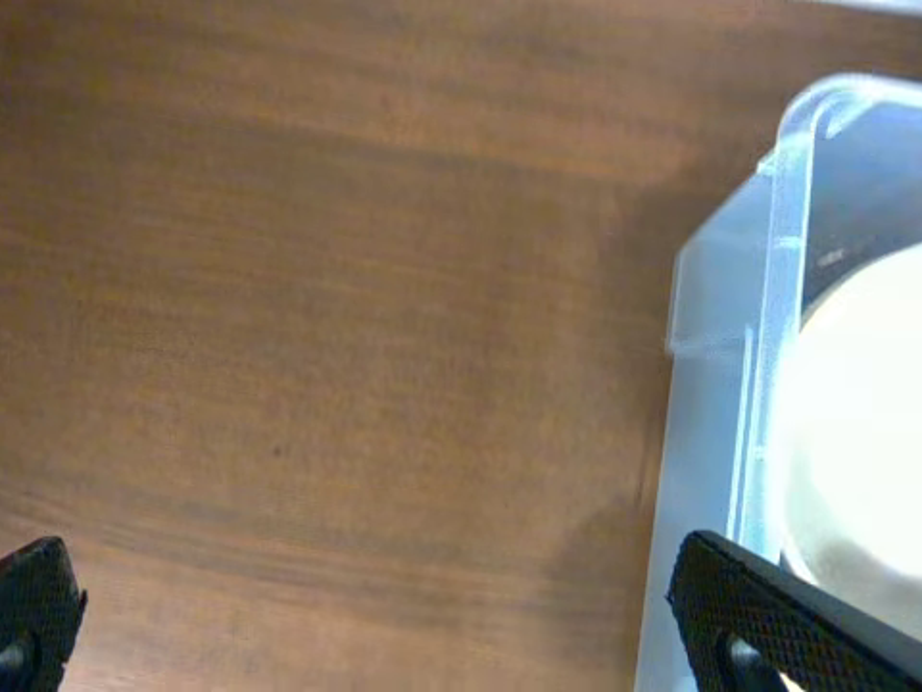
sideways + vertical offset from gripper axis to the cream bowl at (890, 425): 270 mm to the right / 109 mm down.
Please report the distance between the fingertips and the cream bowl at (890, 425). Approximately 357 mm.
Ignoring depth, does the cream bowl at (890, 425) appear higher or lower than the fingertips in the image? Higher.
